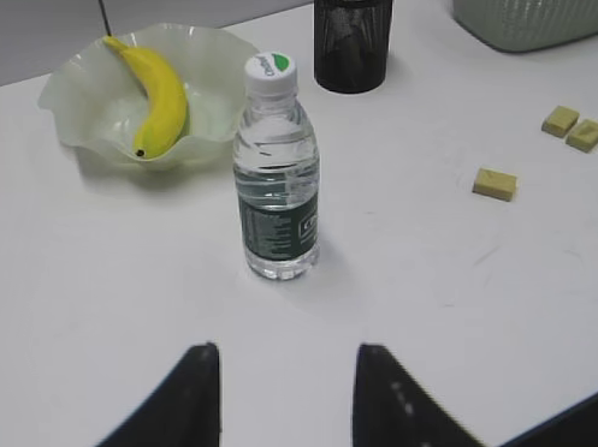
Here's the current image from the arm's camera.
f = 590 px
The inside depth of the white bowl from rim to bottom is 5 centimeters.
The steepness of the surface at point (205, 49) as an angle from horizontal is 52 deg.
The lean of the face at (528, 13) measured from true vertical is 8 deg.
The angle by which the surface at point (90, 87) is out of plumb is 36 deg.
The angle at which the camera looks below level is 46 deg.
